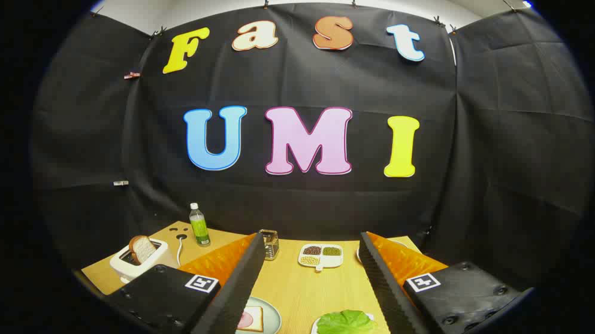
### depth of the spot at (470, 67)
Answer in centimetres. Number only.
58.4

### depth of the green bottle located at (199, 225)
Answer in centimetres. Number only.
67.4

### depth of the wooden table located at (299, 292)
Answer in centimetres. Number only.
44.9

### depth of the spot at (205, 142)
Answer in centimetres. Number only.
83.2

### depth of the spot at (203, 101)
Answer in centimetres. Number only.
80.9

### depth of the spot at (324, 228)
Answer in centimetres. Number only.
83.3

